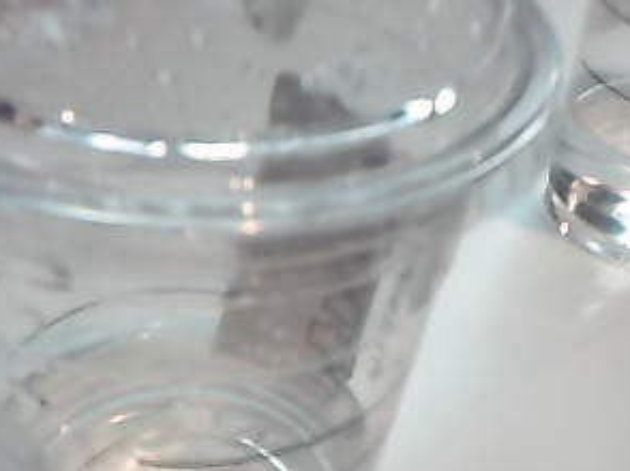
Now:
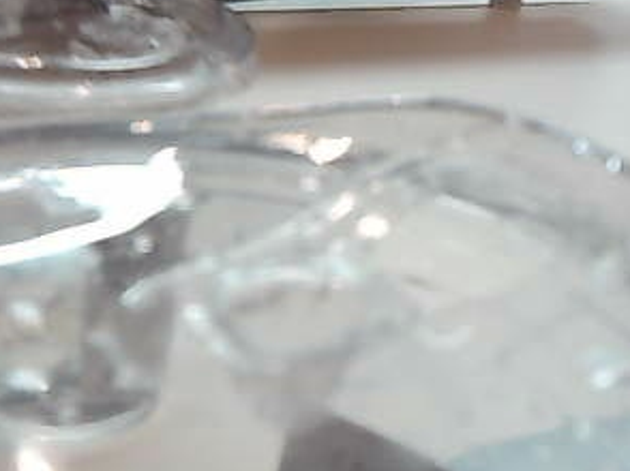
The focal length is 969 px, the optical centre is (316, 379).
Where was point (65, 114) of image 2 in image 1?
out of view
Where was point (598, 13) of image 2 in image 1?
out of view
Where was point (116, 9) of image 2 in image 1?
out of view
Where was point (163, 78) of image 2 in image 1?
out of view
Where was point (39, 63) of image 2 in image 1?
out of view
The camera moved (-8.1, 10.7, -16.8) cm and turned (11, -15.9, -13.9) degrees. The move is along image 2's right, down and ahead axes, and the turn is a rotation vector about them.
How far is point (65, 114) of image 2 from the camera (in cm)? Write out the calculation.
Match in image 1: out of view, so can't triangulate
Depth ≈ 20.7 cm
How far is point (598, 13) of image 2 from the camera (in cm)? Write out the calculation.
Match in image 1: out of view, so can't triangulate
Depth ≈ 73.7 cm
